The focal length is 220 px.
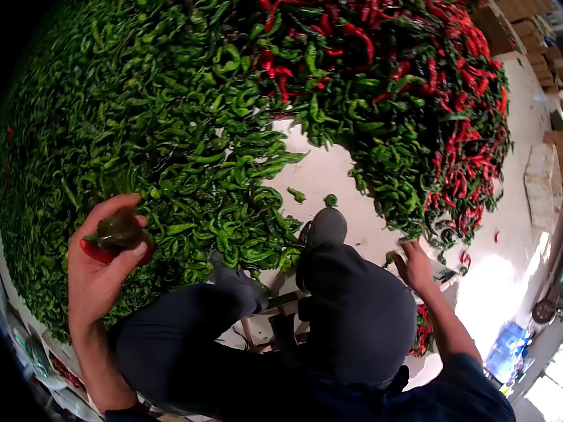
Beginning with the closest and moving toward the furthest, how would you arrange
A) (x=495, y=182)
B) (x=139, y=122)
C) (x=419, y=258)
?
(x=419, y=258)
(x=139, y=122)
(x=495, y=182)

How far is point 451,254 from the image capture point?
2.355ft

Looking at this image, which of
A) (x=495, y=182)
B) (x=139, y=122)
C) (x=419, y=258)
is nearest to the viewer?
(x=419, y=258)

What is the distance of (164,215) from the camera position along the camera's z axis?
0.527 meters

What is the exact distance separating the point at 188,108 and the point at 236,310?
22.46 inches

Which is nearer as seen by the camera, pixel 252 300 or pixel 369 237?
pixel 252 300

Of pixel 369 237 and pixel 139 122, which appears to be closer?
pixel 139 122

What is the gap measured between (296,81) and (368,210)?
470 millimetres

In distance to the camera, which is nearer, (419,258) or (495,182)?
(419,258)

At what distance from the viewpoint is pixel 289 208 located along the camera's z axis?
651 mm

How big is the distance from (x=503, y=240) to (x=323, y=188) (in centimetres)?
124.9

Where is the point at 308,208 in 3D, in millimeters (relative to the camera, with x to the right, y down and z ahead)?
(81, -9, 653)

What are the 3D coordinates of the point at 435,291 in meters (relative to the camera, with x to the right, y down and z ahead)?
(0.323, 0.174, 0.351)

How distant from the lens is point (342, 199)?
655mm

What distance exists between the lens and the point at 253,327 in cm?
71.4

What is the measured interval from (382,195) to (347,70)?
0.386 metres

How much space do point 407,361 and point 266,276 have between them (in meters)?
0.766

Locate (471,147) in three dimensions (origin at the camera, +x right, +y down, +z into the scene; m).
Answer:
(0.623, -0.219, 0.486)

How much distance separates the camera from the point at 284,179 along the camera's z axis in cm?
63.6

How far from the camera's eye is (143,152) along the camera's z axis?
45.8 centimetres

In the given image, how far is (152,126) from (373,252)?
2.628 feet

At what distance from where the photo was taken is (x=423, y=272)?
1.238ft

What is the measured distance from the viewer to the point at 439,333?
0.302 m
